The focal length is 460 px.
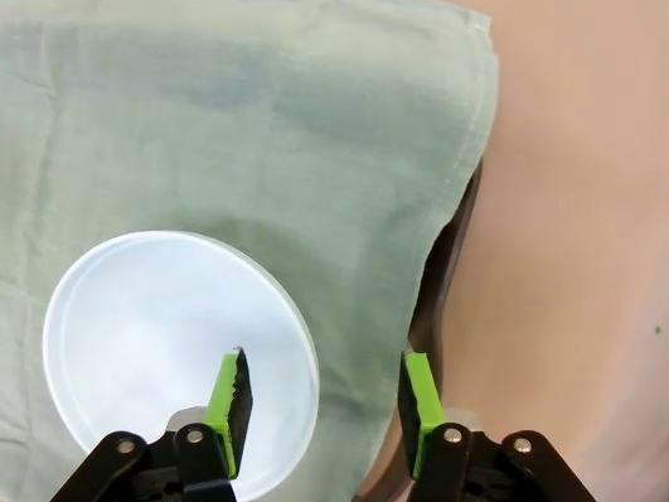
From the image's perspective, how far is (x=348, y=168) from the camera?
18.7 cm

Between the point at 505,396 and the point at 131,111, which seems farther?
the point at 505,396

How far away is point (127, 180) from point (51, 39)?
0.084 meters

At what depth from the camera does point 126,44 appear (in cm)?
17.4

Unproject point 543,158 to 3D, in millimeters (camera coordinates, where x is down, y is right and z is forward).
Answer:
(-42, 96, 191)

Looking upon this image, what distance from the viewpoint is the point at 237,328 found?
15.5cm

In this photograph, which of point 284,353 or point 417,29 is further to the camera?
point 417,29

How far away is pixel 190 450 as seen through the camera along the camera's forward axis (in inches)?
3.65

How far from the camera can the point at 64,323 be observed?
15.4 centimetres

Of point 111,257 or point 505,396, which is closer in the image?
point 111,257

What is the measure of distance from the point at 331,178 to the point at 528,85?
10.0 centimetres

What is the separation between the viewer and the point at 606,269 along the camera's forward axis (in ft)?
0.645

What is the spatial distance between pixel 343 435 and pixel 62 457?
17.0 cm

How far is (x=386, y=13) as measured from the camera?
0.598ft

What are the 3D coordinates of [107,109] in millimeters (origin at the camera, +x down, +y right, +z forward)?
(-66, -105, 189)

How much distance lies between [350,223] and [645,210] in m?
0.149

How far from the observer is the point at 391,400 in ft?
0.643

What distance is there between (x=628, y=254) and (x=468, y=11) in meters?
0.139

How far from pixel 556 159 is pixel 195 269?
0.530 feet

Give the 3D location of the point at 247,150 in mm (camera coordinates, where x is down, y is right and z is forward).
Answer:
(-44, -38, 194)

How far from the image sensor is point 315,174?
0.193m

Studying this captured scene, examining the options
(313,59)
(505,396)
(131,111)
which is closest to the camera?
(313,59)

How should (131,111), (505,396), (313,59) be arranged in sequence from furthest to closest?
(505,396) > (131,111) > (313,59)
